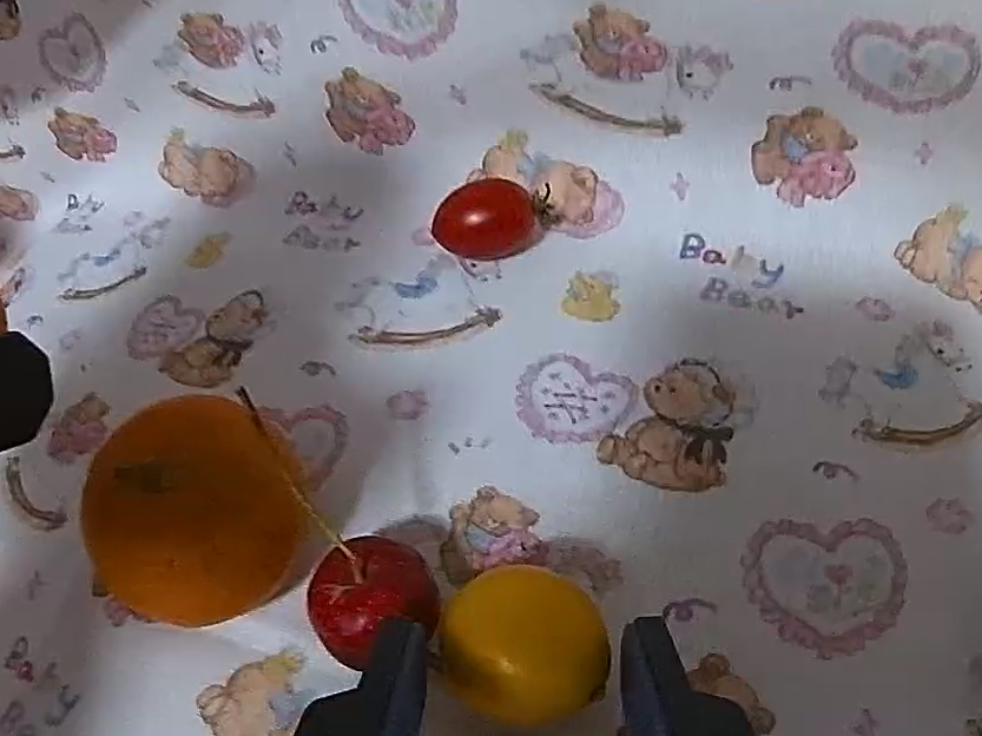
- Which vertical line of a 3x3 composition grid lies farther from the orange at pixel (190, 508): right or left?
- right
- Were the photo printed and hung upside down on a wall, which of the orange at pixel (190, 508) or the small glossy yellow fruit at pixel (524, 642) would be seen nearer the floor?
- the orange
- If the orange at pixel (190, 508) started tipping sideways toward the apple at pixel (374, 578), which side of the orange at pixel (190, 508), left or right as the camera sees it, would need a brace?
- right
- Which has fewer pixel columns between it and the image's left edge: the small glossy yellow fruit at pixel (524, 642) or the apple?
- the apple
- Working up from the photo's lower edge, would the orange at pixel (190, 508) be met later than the small glossy yellow fruit at pixel (524, 642)?
- yes
